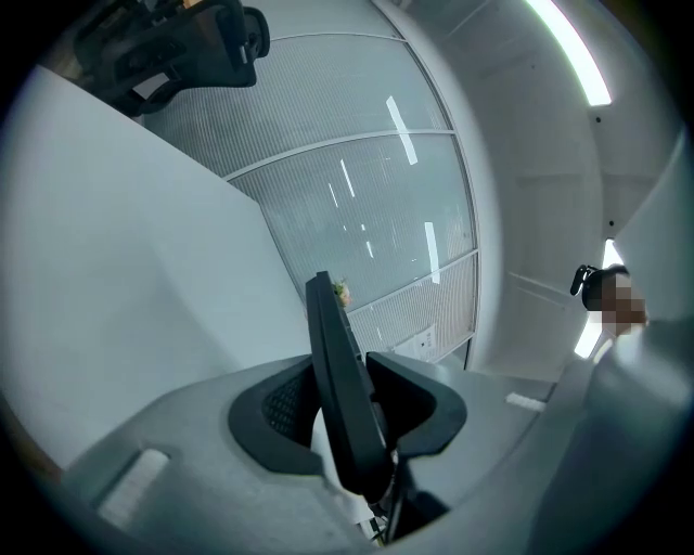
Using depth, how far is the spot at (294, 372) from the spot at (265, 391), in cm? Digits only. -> 2
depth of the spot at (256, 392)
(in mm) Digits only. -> 57
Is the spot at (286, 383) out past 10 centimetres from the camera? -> No.
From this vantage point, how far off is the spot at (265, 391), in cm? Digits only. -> 6
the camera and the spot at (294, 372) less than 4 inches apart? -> Yes.
